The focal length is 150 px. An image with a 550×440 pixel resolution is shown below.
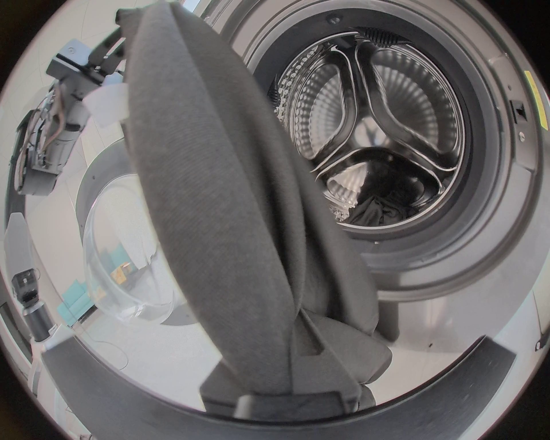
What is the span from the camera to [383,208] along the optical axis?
315mm

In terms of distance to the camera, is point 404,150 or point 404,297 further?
point 404,150

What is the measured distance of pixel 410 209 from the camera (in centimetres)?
27.8

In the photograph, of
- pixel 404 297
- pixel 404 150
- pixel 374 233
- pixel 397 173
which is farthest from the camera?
pixel 397 173

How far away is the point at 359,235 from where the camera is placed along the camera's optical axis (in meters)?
0.23

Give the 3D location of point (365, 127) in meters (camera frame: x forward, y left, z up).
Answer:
(0.293, -0.218, 0.223)

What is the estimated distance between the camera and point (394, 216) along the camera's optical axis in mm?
290

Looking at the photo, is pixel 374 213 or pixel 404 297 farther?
pixel 374 213

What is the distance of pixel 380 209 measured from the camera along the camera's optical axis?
31.4 centimetres

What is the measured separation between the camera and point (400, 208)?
0.29 m

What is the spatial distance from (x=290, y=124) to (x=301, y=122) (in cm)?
3.5

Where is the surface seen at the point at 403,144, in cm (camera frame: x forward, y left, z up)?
(26.0, -30.1, 17.6)

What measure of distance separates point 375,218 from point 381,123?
22.5 cm

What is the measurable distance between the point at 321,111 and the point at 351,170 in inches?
7.67

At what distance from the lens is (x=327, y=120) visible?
36.1cm

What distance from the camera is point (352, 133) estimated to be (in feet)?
1.06

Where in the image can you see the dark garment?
[228,200]

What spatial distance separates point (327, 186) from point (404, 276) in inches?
14.72
